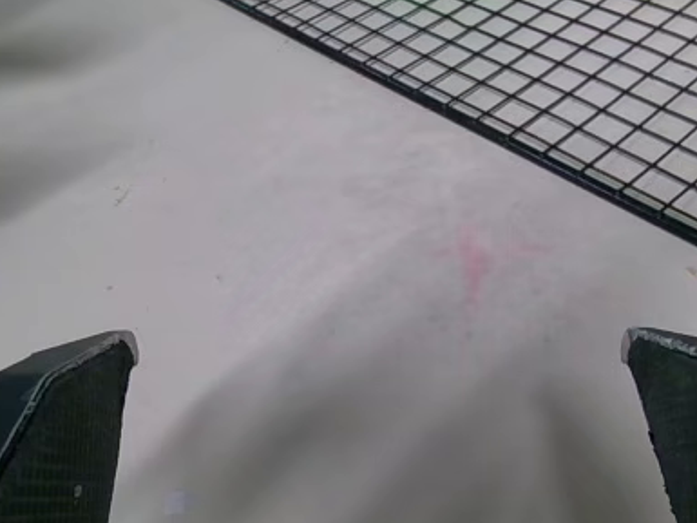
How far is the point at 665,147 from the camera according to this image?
0.664 feet

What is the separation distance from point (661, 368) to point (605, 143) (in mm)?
126

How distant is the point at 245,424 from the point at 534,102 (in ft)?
0.44

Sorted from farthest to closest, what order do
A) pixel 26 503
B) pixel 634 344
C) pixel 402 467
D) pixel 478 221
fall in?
pixel 478 221 > pixel 402 467 > pixel 634 344 > pixel 26 503

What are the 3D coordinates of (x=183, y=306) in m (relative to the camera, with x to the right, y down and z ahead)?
(-0.042, 0.012, 0.181)

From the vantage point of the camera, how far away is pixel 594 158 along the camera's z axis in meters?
0.20

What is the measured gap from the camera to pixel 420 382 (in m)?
0.16

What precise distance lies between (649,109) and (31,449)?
19.9 centimetres

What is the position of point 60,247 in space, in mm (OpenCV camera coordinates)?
(-82, -4, 202)

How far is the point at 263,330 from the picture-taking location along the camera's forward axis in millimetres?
173

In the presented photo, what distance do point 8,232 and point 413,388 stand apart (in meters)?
0.13

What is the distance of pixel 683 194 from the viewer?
0.19 meters

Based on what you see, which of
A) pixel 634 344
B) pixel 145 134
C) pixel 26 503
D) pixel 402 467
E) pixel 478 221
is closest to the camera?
pixel 26 503

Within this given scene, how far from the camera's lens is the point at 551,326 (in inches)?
6.50

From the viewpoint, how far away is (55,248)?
0.20 metres

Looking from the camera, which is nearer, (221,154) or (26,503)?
(26,503)

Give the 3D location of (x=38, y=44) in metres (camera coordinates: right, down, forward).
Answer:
(-0.121, -0.085, 0.282)

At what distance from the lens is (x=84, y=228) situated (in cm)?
20.6

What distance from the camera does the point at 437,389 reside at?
157 mm

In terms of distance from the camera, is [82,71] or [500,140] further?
[82,71]

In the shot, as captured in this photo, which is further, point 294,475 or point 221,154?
point 221,154

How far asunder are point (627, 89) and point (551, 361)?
106 mm
